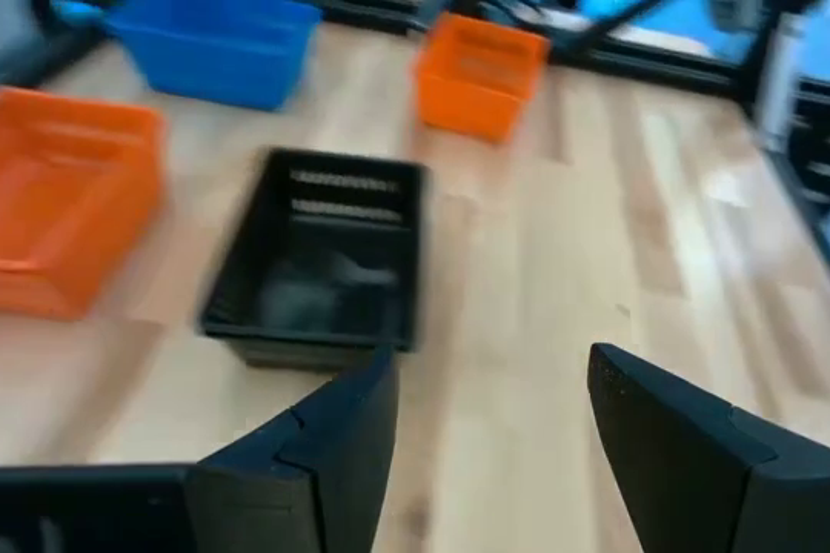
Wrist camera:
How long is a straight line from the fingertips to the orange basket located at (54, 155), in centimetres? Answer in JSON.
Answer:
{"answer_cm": 40.7}
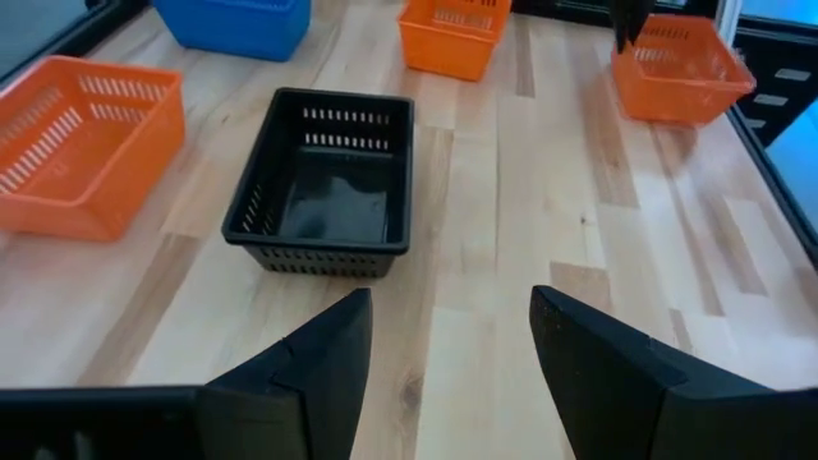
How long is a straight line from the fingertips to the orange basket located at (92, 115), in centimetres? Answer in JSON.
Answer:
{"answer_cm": 41.2}
